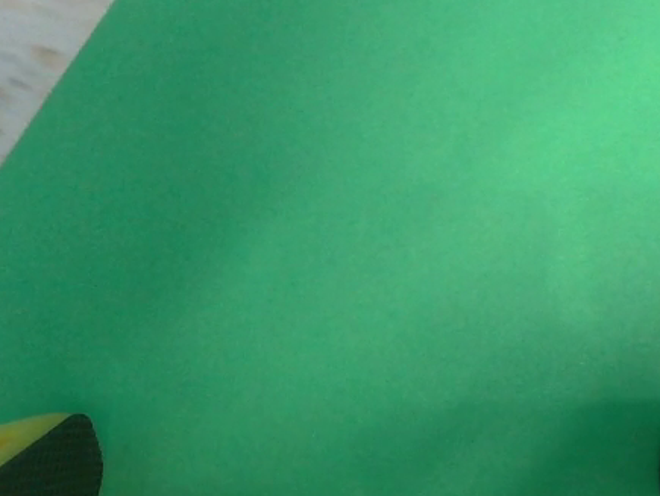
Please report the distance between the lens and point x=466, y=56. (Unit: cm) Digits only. 9.5
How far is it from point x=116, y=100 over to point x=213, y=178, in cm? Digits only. 2.2
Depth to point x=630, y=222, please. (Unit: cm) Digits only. 9.1
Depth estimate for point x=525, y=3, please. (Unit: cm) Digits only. 9.4
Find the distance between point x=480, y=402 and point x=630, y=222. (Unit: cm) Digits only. 3.8
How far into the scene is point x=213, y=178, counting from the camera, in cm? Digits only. 10.0
